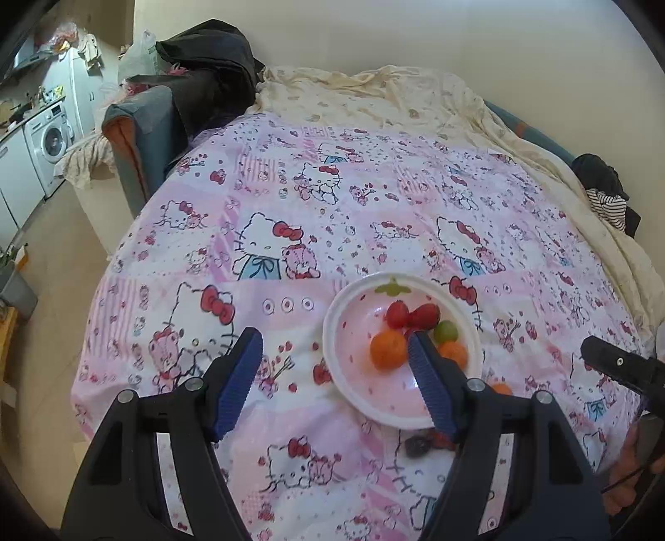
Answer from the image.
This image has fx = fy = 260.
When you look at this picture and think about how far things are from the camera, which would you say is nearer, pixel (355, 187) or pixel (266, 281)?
Pixel (266, 281).
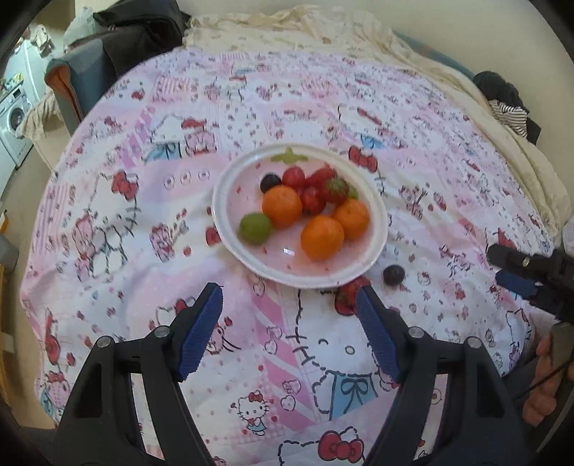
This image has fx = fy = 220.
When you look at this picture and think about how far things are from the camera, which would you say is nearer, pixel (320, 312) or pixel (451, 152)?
Pixel (320, 312).
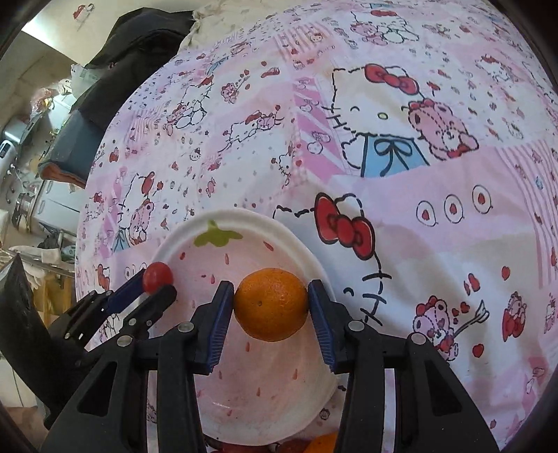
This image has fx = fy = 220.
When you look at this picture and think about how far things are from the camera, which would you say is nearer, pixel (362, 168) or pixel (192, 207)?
Pixel (362, 168).
